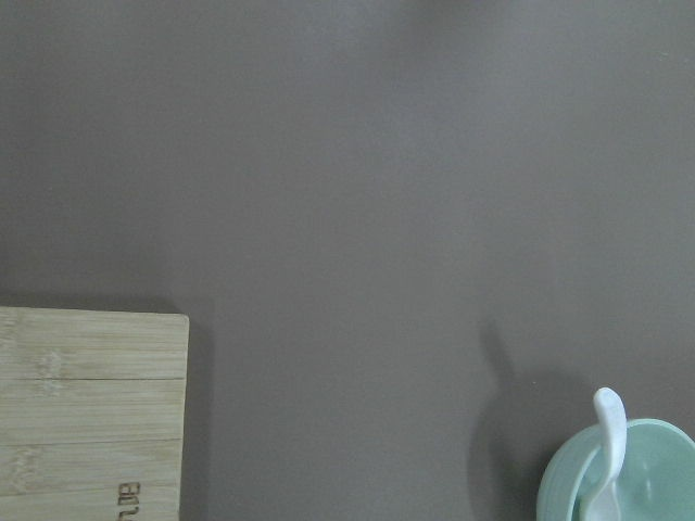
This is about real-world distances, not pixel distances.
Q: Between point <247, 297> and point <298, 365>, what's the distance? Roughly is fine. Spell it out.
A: Five centimetres.
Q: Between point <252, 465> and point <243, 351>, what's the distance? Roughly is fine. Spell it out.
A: Six centimetres.
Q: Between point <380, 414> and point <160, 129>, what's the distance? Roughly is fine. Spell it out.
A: Twenty-two centimetres.
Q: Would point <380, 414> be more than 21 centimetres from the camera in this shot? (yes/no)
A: Yes.
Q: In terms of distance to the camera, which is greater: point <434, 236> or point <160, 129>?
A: Point <434, 236>.
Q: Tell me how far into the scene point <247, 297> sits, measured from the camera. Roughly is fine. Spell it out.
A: Thirty centimetres.
